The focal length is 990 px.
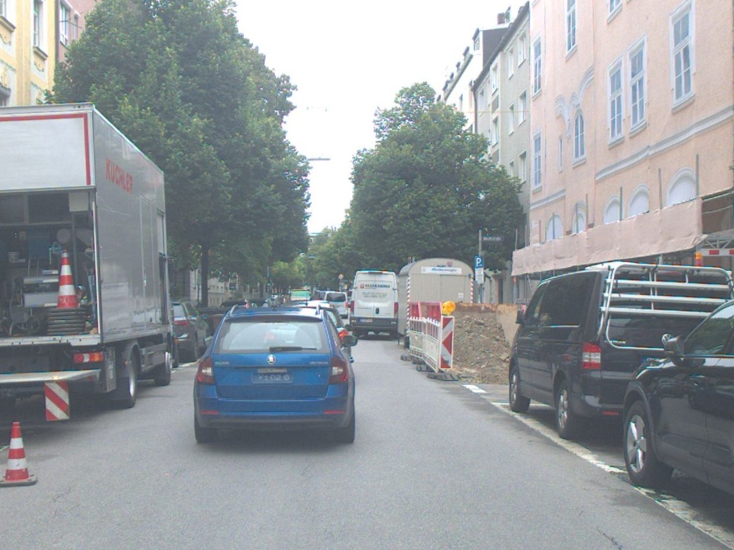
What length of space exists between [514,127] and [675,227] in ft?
97.3

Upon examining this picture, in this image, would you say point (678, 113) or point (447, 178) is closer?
point (678, 113)

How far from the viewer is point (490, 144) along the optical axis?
50.2 meters

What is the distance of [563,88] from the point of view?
3447 centimetres

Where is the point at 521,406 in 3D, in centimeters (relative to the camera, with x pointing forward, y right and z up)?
(1467, 227, -185)

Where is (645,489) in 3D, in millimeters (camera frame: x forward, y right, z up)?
(8356, 2319, -1705)

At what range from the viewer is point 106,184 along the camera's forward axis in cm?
1245

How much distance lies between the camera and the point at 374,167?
4636 centimetres

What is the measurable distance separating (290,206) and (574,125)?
1483 cm

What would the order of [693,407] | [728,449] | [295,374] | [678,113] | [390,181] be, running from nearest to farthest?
[728,449]
[693,407]
[295,374]
[678,113]
[390,181]

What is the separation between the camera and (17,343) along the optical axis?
12.3 meters

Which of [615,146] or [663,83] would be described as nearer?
[663,83]

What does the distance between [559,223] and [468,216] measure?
11.4m

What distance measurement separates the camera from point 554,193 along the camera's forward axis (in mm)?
35835

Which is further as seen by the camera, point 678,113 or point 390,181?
point 390,181

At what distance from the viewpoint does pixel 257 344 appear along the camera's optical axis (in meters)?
12.0

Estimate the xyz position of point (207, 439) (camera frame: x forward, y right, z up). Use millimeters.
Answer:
(10581, -1717, -1685)

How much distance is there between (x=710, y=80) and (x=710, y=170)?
180cm

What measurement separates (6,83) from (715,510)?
2722 cm

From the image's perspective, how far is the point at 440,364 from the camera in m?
20.7

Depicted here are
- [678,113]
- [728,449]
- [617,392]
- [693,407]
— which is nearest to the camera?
[728,449]

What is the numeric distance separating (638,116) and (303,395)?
62.3 feet

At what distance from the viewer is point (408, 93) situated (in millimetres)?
49397
